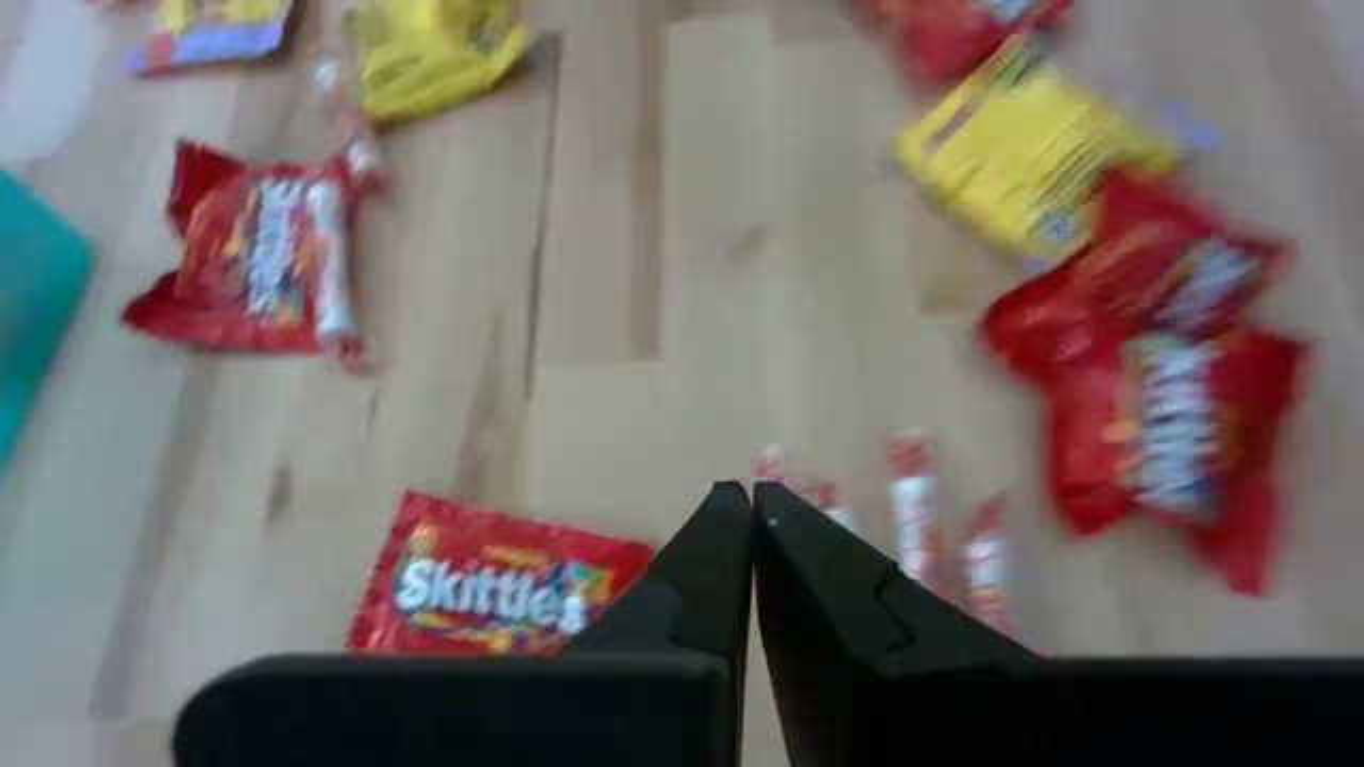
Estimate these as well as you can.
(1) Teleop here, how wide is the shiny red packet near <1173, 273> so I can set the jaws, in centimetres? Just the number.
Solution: 5.0
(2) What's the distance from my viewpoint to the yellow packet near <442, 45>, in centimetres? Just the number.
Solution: 27.4
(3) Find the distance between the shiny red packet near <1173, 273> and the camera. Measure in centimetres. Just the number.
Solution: 20.1
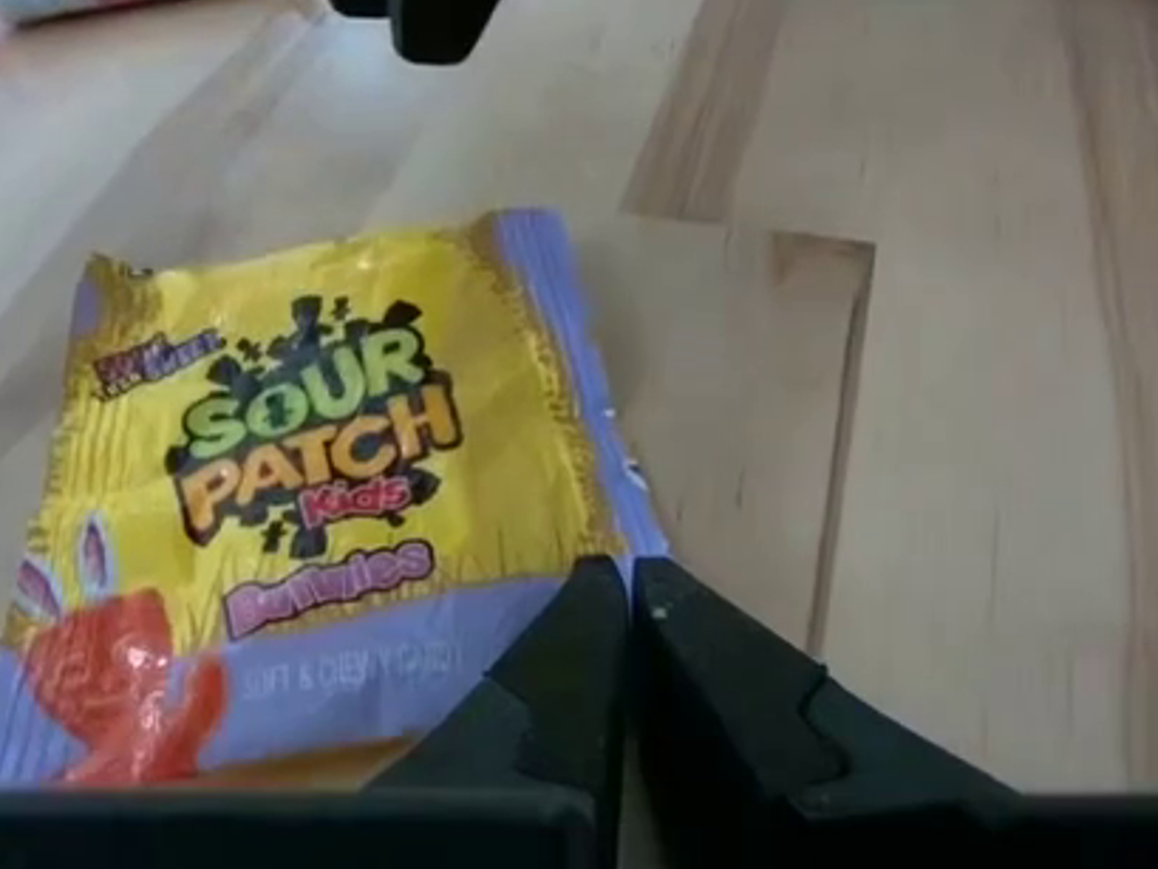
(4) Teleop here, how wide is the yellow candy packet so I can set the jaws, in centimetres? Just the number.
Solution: 7.6
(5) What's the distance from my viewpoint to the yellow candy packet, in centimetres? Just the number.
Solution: 11.5
